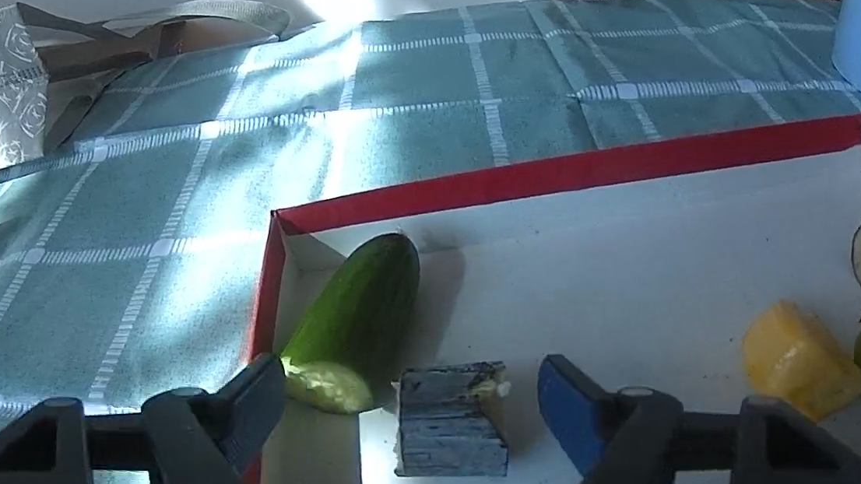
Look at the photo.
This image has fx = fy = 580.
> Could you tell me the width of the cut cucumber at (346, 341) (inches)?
1.3 in
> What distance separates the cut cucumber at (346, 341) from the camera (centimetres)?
18.3 cm
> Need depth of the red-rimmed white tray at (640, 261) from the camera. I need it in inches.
9.0 in
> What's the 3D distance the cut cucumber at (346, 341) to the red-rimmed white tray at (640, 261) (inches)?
5.0 in
